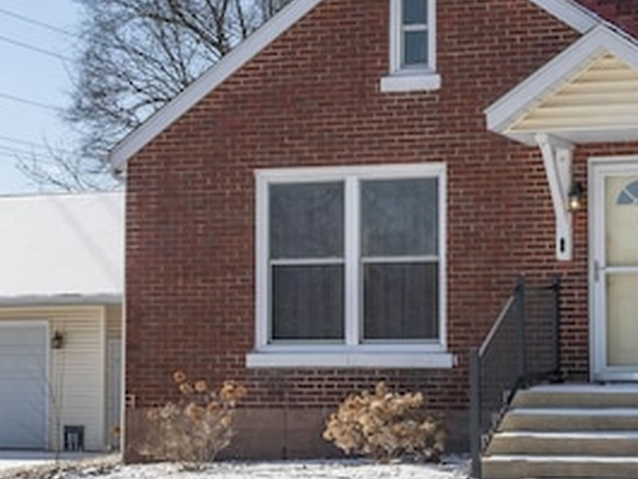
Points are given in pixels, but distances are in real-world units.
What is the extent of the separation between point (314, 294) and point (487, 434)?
322 centimetres

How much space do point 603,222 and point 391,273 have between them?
7.74 ft

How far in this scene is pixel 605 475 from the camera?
1289 centimetres

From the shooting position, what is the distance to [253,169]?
1681 centimetres

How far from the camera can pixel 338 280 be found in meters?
16.5

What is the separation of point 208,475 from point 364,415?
161 centimetres

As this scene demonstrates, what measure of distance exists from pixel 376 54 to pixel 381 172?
4.06ft

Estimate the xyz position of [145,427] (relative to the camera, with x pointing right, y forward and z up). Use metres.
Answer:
(-1.85, 17.22, -2.02)

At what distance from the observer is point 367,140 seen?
16.3 m

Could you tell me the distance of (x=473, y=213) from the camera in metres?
15.8

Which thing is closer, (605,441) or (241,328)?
(605,441)

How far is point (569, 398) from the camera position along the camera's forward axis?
14.1 m

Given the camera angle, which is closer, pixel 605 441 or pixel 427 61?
pixel 605 441

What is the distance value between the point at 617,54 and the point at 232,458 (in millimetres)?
6021

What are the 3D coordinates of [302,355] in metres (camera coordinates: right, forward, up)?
(-0.17, 16.47, -1.20)

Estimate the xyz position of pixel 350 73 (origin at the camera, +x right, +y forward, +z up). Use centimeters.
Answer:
(33, 1645, 174)

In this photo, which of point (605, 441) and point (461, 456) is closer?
point (605, 441)

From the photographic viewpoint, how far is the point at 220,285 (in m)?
16.9

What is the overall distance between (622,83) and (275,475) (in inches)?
191

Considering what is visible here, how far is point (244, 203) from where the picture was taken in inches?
664

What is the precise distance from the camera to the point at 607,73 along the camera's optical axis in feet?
46.3
